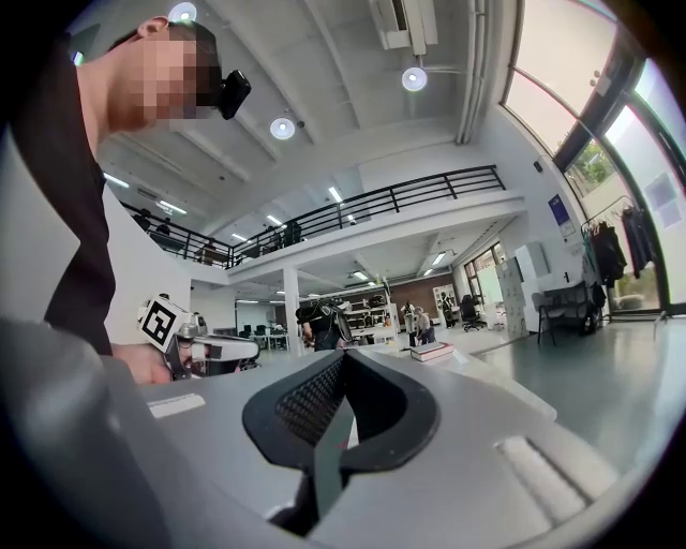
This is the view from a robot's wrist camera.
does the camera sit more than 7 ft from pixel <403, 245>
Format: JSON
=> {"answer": true}
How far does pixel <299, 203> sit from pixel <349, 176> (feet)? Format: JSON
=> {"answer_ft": 7.8}
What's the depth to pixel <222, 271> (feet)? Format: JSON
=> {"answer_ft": 13.3}
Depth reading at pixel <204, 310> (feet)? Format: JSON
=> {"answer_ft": 14.4}
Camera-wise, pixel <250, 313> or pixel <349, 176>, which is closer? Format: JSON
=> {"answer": "pixel <349, 176>"}
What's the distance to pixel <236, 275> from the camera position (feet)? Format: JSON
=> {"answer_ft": 13.6}
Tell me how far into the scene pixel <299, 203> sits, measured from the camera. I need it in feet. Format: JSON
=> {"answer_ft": 20.7}
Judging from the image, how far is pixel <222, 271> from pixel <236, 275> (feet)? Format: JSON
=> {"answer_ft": 1.5}
